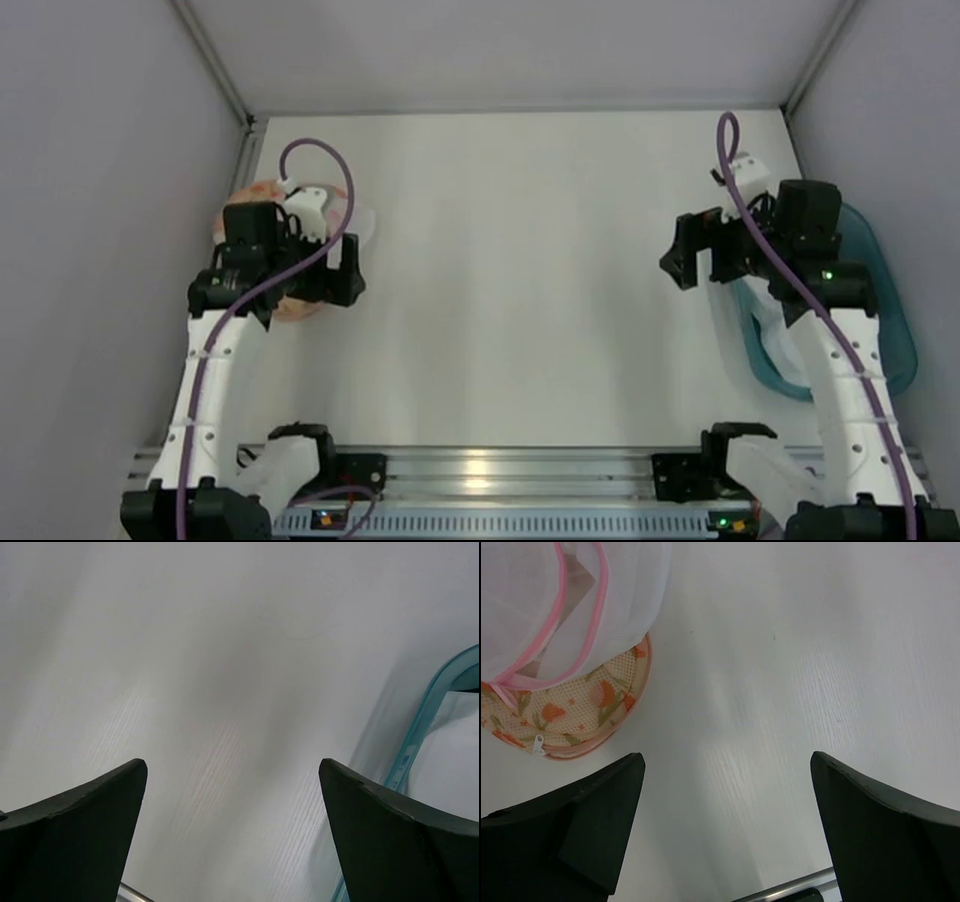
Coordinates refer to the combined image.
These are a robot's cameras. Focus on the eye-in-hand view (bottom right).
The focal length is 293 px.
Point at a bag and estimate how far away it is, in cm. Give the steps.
Pixel: (593, 703)
Endpoints: (490, 731), (644, 686)
Span in pixels = √((644 - 490)² + (731 - 686)²) = 160 px
Physical span ≈ 15.3 cm
Depth = focal length × physical span / span in pixels = 293 × 15.3 / 160 = 28.0 cm
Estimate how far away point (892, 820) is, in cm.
7.5
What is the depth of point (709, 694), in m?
0.304
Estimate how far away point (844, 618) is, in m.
0.307
